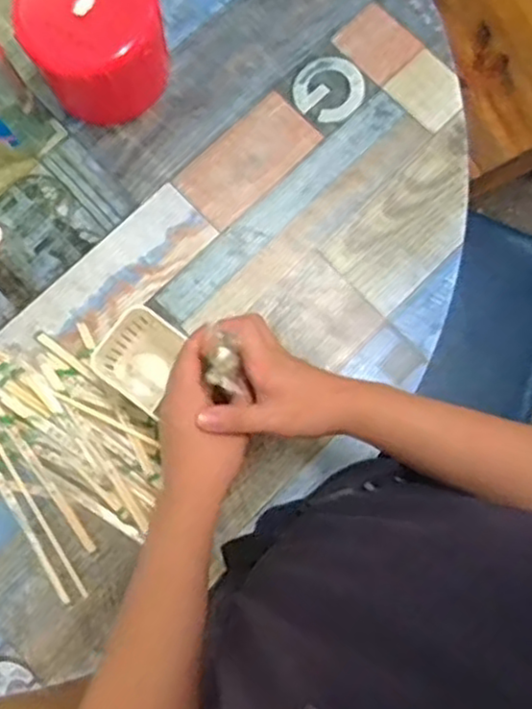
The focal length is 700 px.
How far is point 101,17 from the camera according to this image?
2.229ft

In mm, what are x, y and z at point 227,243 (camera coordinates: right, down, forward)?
(-45, -127, 791)

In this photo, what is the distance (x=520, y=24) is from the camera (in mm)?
1200

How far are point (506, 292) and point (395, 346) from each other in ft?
1.424

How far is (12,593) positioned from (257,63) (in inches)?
25.51

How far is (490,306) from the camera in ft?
3.698

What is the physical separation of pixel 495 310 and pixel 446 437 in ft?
2.130

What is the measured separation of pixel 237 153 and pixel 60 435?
1.213 ft

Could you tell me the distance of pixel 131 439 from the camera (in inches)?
27.80

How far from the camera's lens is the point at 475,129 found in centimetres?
117.3

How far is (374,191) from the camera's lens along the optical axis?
2.641 feet

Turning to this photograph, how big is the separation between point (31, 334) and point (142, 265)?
0.473 ft

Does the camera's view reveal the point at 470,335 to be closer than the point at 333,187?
No

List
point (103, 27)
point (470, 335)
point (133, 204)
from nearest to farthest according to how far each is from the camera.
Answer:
point (103, 27)
point (133, 204)
point (470, 335)

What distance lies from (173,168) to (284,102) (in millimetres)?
155

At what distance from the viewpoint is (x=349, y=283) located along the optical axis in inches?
30.93

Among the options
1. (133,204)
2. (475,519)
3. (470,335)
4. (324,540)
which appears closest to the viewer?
(475,519)

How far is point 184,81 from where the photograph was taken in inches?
31.72

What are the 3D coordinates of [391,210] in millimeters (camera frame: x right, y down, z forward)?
(145, -167, 804)

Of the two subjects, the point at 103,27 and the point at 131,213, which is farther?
the point at 131,213

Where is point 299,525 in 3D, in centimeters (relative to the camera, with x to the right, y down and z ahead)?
(2.4, 12.3, 53.1)

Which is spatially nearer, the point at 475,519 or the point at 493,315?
the point at 475,519

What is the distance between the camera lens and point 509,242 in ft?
3.727
